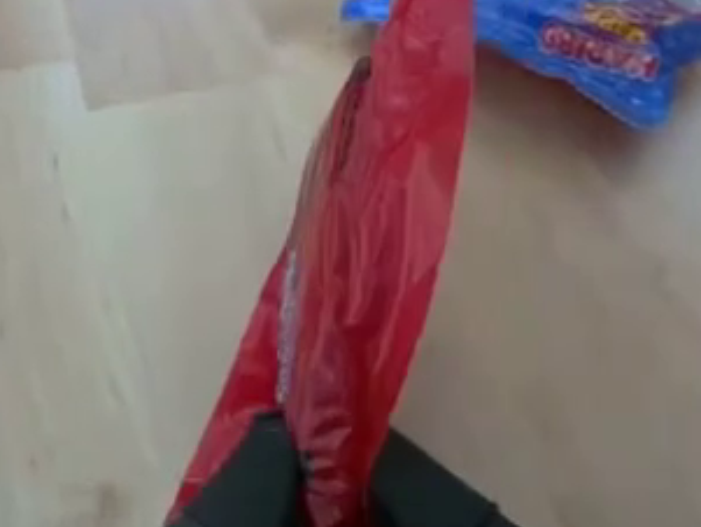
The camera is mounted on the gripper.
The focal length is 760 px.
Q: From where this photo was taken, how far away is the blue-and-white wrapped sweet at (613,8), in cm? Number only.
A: 16.5
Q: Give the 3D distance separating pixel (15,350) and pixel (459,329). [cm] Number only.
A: 7.4
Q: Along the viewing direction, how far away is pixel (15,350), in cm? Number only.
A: 11.8
